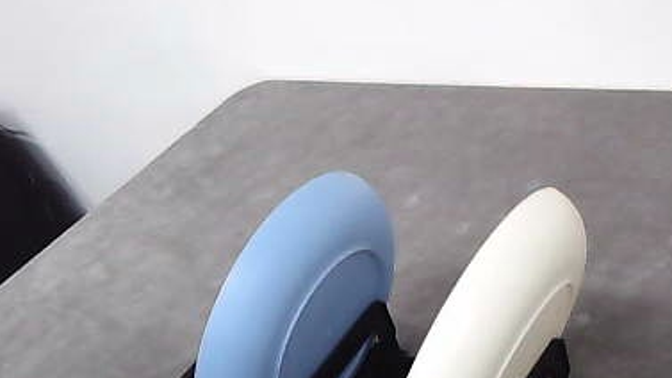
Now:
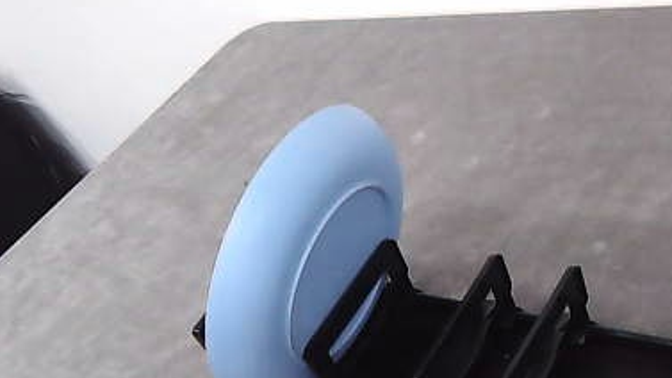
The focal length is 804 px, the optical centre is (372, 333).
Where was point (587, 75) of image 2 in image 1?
[577, 152]
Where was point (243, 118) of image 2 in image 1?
[241, 171]
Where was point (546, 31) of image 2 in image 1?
[539, 107]
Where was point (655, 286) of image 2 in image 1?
[635, 361]
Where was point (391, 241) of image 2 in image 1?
[380, 302]
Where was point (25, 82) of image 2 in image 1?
[26, 120]
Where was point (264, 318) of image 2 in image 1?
[252, 373]
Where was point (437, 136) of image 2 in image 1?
[430, 201]
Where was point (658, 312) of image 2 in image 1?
out of view
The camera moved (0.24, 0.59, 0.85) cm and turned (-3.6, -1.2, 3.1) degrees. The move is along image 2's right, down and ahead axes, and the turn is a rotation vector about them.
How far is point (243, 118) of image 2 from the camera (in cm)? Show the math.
Match in image 1: (241, 171)
Lens distortion: small
Corrected for the turn = (241, 171) rotated by (3.6, 1.2, -3.1) degrees = (246, 125)
Disparity in y = 125 - 118 = 7 px, too small to triangulate
Depth by eye ~ 90.5 cm
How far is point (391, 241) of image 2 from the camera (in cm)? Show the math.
Match in image 1: (380, 302)
Lens distortion: small
Corrected for the turn = (380, 302) rotated by (3.6, 1.2, -3.1) degrees = (394, 250)
Disparity in y = 250 - 241 = 9 px, too small to triangulate
Depth by eye ~ 54.1 cm
